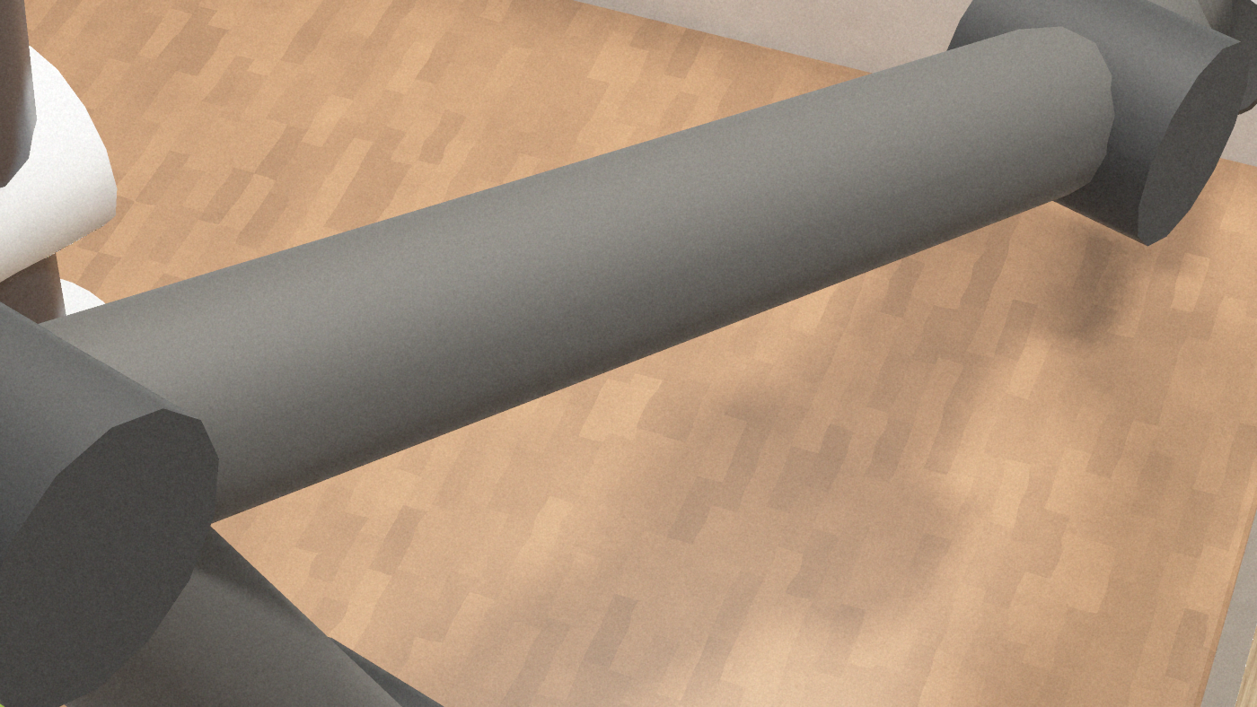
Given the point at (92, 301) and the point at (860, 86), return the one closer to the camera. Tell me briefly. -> Going with the point at (860, 86).
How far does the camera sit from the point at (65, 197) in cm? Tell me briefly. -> Estimated at 106.9 cm.
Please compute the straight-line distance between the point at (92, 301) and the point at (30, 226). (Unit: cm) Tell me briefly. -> That's roughly 10.7 cm.
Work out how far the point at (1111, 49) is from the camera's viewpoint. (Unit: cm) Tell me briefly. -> Approximately 93.9 cm.
